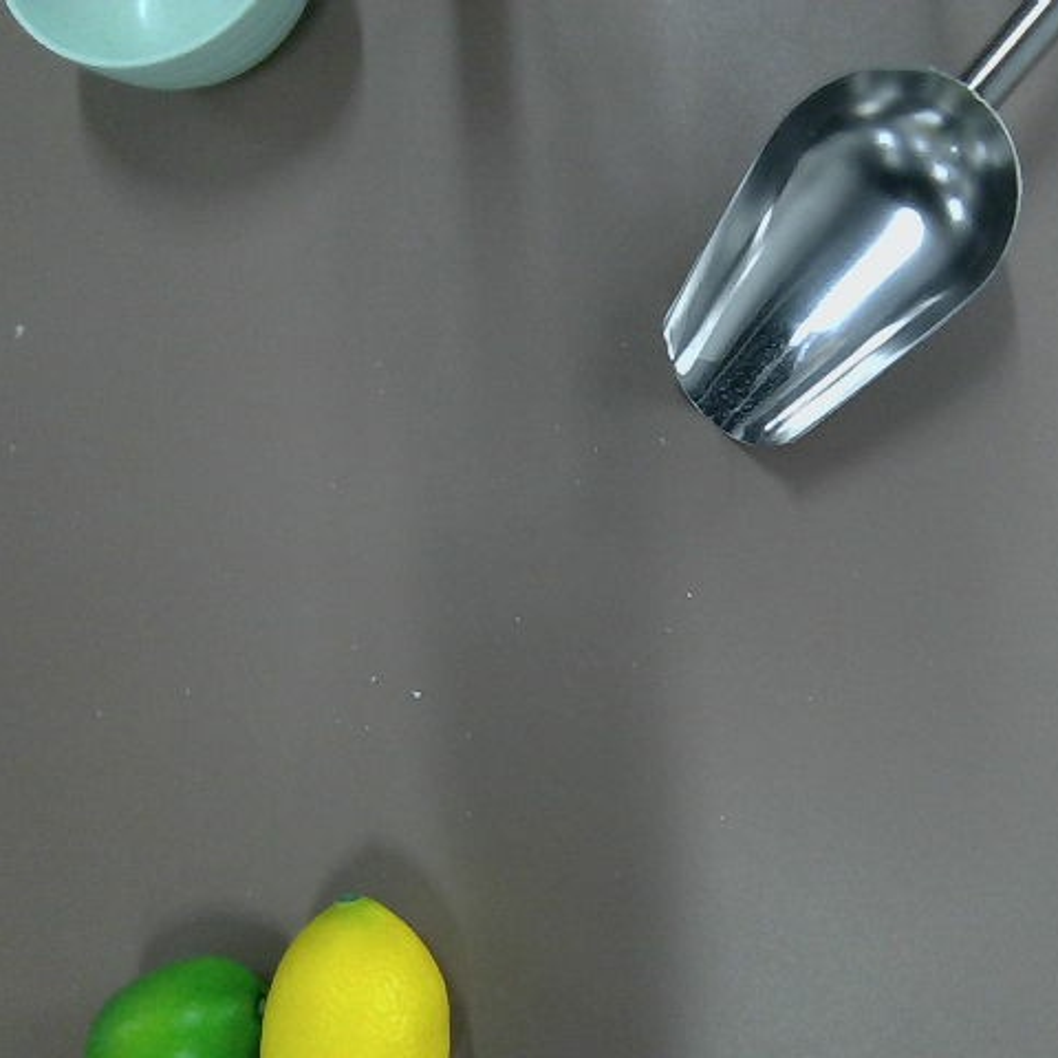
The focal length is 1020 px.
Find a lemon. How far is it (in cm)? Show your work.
Pixel: (355, 986)
Edge pixels: (276, 976), (441, 976)
Apparent size = 441 - 276 = 165 px
Physical size ≈ 5.8 cm
Distance from the camera = focal length * physical size / apparent size = 1020 * 5.8 / 165 = 35.9 cm
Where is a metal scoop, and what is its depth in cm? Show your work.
Pixel: (867, 225)
Edge pixels: (797, 109), (978, 290)
Apparent size = sqrt((978 - 797)^2 + (290 - 109)^2) = 256 px
Physical size ≈ 9.6 cm
Distance from the camera = focal length * physical size / apparent size = 1020 * 9.6 / 256 = 38.2 cm
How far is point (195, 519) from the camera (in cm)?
43.9
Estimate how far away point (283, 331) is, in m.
0.441
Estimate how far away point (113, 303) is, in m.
0.453
